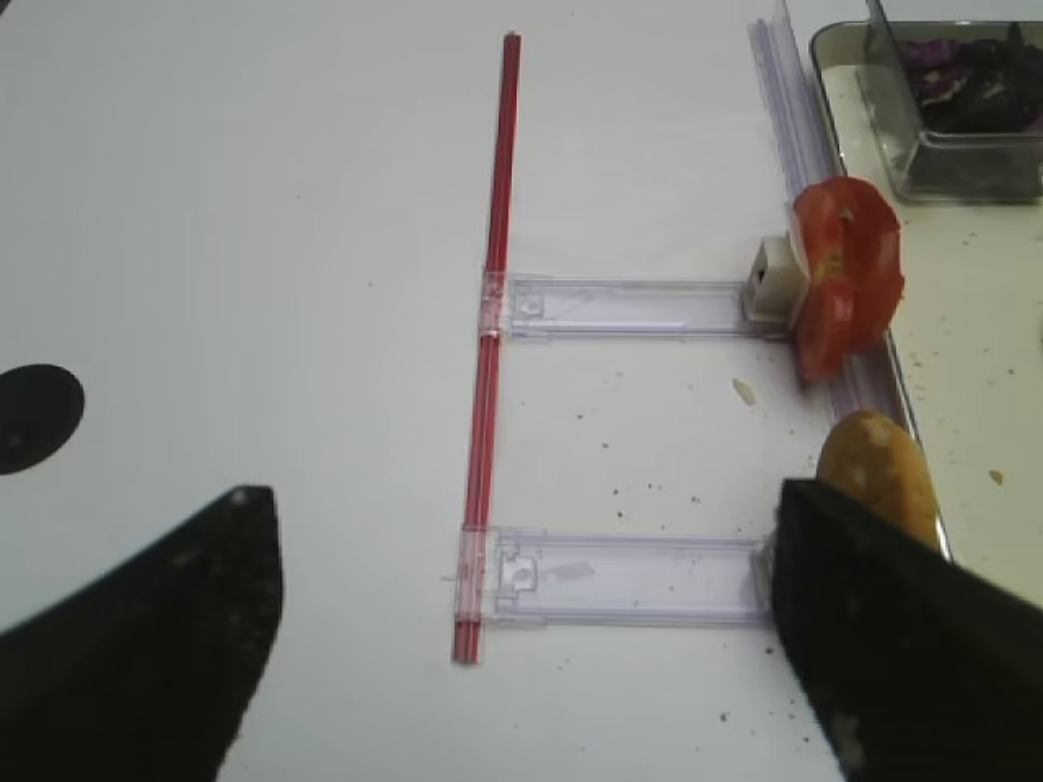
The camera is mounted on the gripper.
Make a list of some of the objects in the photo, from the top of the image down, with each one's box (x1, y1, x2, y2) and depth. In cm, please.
1. clear plastic container: [859, 0, 1043, 200]; 42.2 cm
2. red rod: [453, 33, 522, 665]; 31.9 cm
3. red tomato slice: [794, 178, 904, 352]; 35.7 cm
4. white plastic block: [743, 212, 808, 327]; 37.3 cm
5. clear plastic rail: [482, 275, 787, 340]; 41.0 cm
6. red tomato slice: [795, 277, 854, 381]; 34.3 cm
7. black round disc: [0, 365, 85, 474]; 38.6 cm
8. brown bread roll: [816, 411, 940, 551]; 27.2 cm

